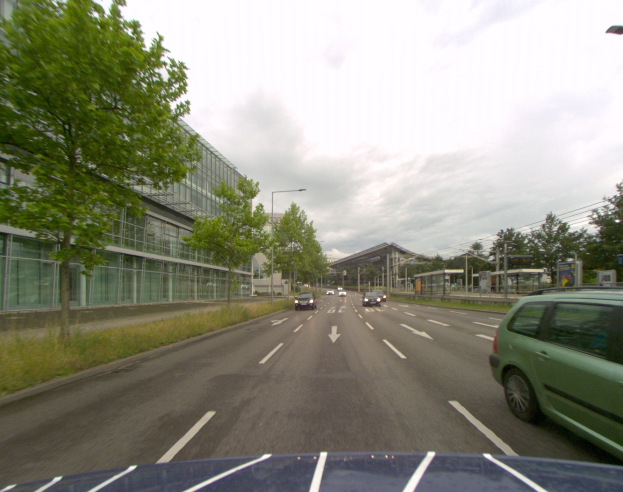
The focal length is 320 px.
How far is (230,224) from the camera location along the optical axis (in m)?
20.2

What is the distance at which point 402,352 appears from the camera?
8.16 meters

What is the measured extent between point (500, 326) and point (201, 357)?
293 inches

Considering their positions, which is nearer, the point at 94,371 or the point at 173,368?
the point at 94,371

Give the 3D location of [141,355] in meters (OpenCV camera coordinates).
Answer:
(-4.52, 2.94, 8.33)

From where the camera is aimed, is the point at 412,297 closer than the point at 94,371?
No

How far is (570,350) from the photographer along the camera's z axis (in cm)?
308

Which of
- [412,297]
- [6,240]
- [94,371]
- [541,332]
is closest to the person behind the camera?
[541,332]

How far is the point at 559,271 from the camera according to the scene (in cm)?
1740

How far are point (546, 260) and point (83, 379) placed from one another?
6180 cm

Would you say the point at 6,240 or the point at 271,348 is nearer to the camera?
the point at 271,348

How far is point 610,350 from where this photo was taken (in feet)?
7.80

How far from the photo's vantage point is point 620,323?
2.63m

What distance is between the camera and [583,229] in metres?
45.7

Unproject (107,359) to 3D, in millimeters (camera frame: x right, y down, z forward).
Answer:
(-4832, 2703, 7430)

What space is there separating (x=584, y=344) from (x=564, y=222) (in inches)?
2281

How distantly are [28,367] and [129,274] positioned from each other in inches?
910

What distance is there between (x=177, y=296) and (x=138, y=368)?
25797mm

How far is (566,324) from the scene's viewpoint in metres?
2.95

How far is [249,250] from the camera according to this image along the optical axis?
60.9ft

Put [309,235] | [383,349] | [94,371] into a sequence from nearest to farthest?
[94,371] → [383,349] → [309,235]

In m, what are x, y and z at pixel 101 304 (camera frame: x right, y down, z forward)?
(-15.25, 4.30, 23.41)

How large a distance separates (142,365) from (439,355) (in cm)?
757
